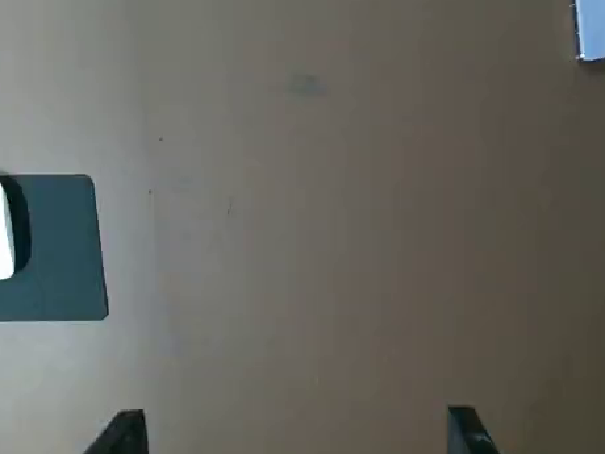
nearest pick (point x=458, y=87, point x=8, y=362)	point x=458, y=87
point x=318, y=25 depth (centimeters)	51
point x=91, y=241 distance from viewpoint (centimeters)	56
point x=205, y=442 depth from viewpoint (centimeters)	60
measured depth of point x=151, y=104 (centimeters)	53
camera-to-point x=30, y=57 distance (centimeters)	53
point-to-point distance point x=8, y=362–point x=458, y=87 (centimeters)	58
